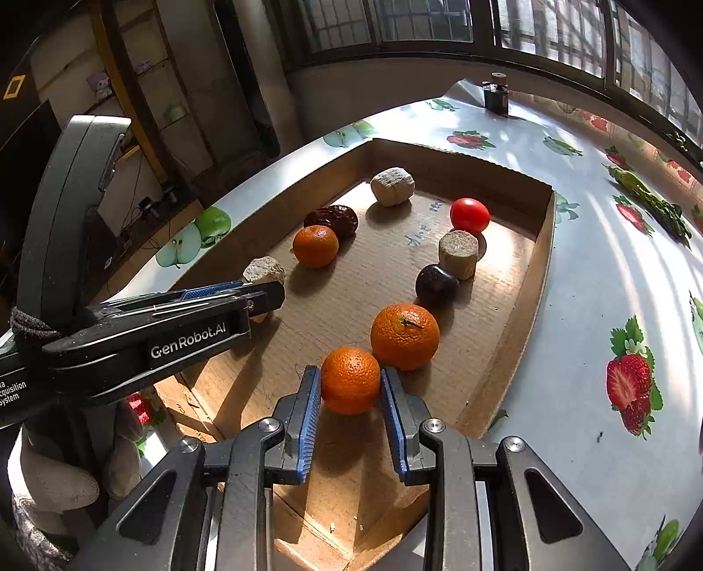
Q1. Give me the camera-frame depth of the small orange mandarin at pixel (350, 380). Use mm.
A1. Depth: 111 millimeters.

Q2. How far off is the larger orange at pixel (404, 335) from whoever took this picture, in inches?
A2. 4.9 inches from the camera.

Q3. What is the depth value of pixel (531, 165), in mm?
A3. Close to 259 millimeters.

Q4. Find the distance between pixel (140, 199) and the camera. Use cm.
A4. Somewhere near 133.3 centimeters.

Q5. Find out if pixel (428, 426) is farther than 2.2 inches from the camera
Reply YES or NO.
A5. YES

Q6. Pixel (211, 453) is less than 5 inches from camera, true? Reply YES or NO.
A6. YES

